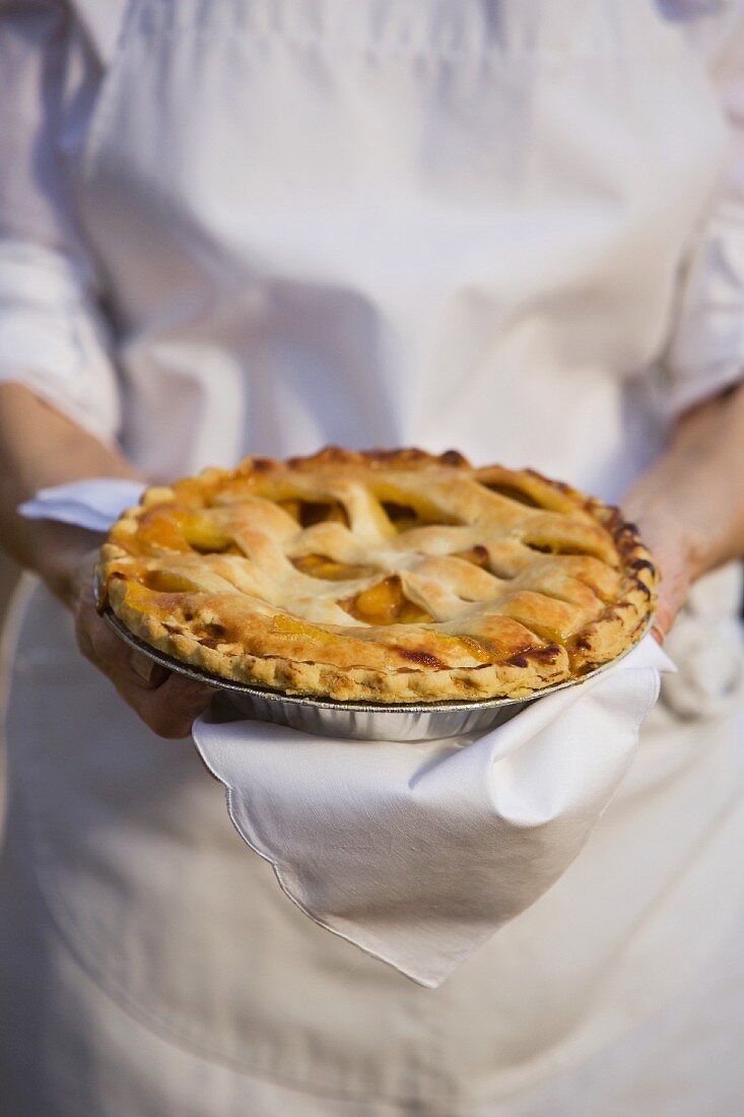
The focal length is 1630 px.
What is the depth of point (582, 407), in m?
0.964
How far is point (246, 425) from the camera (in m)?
0.945
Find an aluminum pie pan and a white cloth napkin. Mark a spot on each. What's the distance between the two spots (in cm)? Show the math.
Aluminum pie pan: at (353, 712), depth ~ 64.3 cm
White cloth napkin: at (418, 803), depth ~ 64.2 cm
Difference across the image ~ 4.4 cm
Depth difference = 64.3 - 64.2 = 0.1 cm
Total distance = sqrt(difference across the image**2 + depth difference**2) = sqrt(4.4**2 + 0.1**2) = 4.4 cm
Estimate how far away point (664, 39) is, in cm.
91.0
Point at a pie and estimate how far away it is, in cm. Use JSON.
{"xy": [379, 577], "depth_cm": 72.9}
